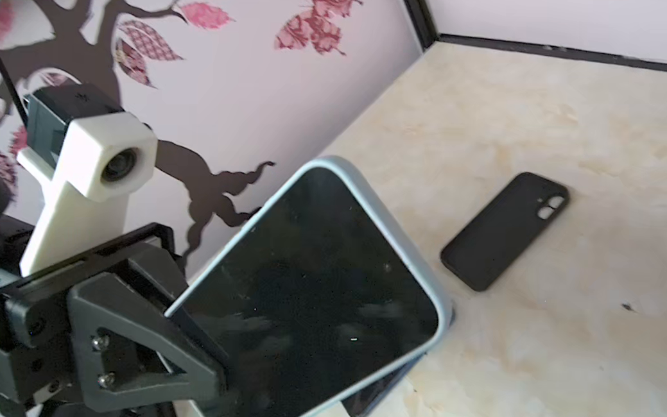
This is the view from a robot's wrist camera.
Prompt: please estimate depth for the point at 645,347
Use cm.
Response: 34.0cm

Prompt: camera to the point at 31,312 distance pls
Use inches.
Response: 7.9in

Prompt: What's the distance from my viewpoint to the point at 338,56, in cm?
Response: 81.7cm

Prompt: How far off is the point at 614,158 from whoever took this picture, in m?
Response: 0.464m

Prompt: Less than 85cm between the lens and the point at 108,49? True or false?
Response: True

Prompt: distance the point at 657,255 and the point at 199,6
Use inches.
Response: 26.5in

